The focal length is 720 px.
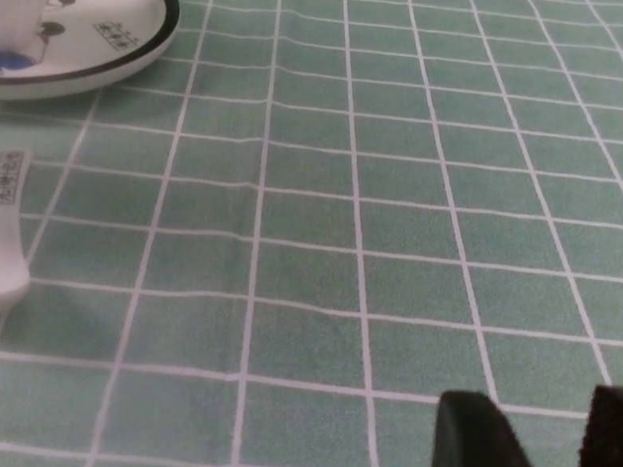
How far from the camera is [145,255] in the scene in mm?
311

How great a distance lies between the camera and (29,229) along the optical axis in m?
0.314

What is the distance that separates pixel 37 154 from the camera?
355 mm

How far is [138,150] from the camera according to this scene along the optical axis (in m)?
0.368

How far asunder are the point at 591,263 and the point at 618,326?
3.9 centimetres

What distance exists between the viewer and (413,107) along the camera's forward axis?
43.1cm

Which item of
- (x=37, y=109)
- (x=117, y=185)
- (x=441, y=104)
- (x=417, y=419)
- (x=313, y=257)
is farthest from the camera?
(x=441, y=104)

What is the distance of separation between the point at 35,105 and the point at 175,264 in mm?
144

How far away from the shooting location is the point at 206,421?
0.826 feet

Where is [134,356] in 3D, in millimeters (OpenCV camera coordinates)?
(-67, 46, 269)

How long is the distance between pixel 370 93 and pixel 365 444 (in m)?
0.243

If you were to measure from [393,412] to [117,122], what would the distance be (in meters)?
0.217

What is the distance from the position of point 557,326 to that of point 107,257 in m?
0.193

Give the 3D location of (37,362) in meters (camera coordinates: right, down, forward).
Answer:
(-0.100, 0.047, 0.261)

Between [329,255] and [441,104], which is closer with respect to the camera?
[329,255]

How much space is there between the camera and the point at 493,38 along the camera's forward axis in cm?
51.1

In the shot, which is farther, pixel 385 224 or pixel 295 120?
pixel 295 120

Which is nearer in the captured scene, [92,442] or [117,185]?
[92,442]

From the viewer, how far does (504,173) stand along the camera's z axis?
390 millimetres

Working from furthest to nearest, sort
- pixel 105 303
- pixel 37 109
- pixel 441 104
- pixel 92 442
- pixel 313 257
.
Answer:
pixel 441 104 > pixel 37 109 > pixel 313 257 > pixel 105 303 > pixel 92 442

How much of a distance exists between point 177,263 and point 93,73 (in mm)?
128

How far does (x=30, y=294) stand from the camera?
28.6 cm

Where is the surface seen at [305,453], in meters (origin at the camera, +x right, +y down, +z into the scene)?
(-0.002, 0.076, 0.248)
